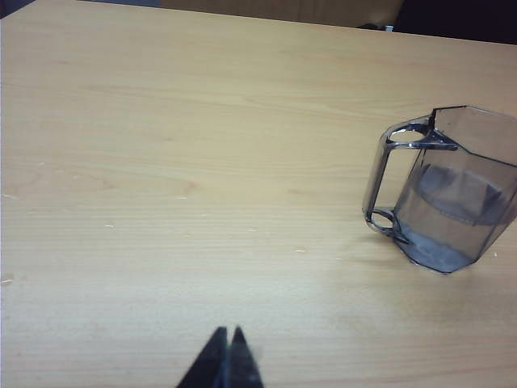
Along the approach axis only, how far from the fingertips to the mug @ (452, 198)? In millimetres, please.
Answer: 148
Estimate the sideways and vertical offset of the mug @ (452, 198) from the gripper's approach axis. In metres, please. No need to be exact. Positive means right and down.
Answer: [+0.13, +0.04]
